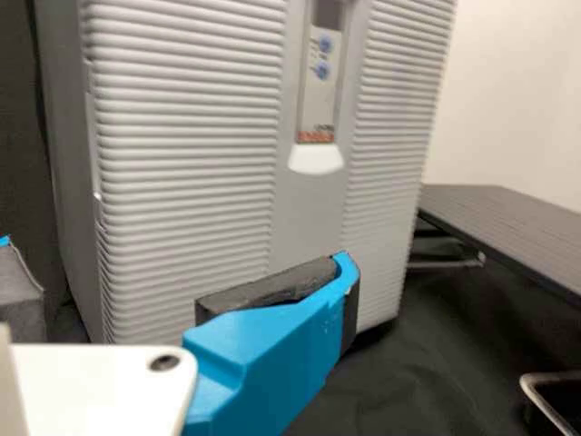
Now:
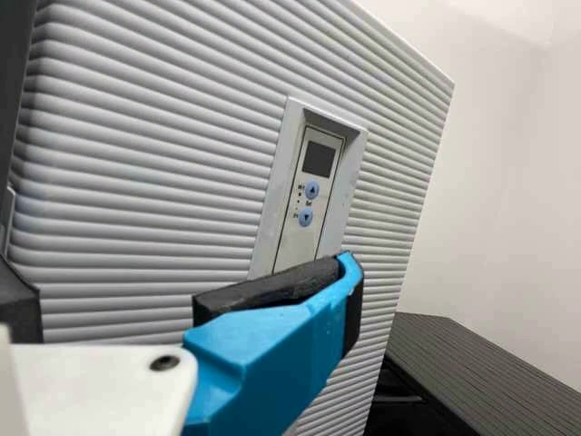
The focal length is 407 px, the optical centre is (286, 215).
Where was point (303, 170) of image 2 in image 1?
[314, 24]
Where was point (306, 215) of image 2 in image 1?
[323, 69]
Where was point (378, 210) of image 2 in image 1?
[394, 63]
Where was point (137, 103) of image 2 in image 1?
out of view
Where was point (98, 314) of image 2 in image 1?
[163, 148]
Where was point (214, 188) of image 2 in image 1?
[236, 43]
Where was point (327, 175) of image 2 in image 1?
[338, 29]
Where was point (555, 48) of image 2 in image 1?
out of view
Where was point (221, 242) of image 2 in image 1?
[248, 91]
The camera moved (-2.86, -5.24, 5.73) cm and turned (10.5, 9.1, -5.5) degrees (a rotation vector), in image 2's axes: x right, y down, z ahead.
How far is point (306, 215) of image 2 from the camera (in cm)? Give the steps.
Same point in image 1: (323, 69)
Lens distortion: small
Corrected for the turn = (323, 69) rotated by (-10.5, -9.1, 5.5) degrees = (268, 150)
Shift in y = 150 - 215 = -65 px
Pixels from centre = 150 - 215 = -65 px
Depth = (focal length * move down - pixels from centre * move ahead) / shift = (407 * (-5.24) - (-65) * 5.73) / (-65) = (-2132.68 - (-372.45)) / (-65) = -1760.23 / (-65) = 27.1 cm
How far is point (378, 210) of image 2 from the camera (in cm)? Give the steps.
Same point in image 1: (394, 63)
Lens distortion: small
Corrected for the turn = (394, 63) rotated by (-10.5, -9.1, 5.5) degrees = (333, 154)
Shift in y = 154 - 210 = -56 px
Pixels from centre = 154 - 215 = -61 px
Depth = (focal length * move down - pixels from centre * move ahead) / shift = (407 * (-5.24) - (-61) * 5.73) / (-56) = (-2132.68 - (-349.53)) / (-56) = -1783.15 / (-56) = 31.8 cm
